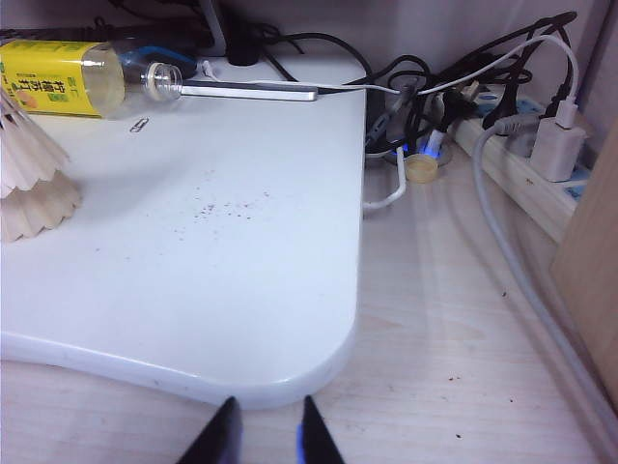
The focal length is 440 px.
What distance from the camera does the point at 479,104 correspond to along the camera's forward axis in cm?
45.3

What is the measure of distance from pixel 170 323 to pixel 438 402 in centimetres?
14.8

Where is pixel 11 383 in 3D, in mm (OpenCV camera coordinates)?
(-170, 86, 246)

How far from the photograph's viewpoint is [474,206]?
1.276ft

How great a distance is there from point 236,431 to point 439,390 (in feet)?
0.592

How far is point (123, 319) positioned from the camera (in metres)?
0.212

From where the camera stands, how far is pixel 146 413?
23.2 cm

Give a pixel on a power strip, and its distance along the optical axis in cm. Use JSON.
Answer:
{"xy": [546, 196], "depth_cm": 34.7}

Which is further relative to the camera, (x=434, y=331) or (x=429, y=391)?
(x=434, y=331)

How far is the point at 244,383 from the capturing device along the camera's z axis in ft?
0.606

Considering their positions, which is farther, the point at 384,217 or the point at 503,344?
the point at 384,217

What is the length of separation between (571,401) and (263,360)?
0.173 metres

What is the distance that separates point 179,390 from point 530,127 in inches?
13.57

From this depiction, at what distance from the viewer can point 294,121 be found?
39.3 centimetres

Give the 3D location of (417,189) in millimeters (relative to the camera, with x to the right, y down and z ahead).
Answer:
(97, -38, 413)

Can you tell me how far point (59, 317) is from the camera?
214 mm

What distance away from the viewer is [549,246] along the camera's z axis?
0.344 meters

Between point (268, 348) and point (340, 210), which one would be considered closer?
point (268, 348)
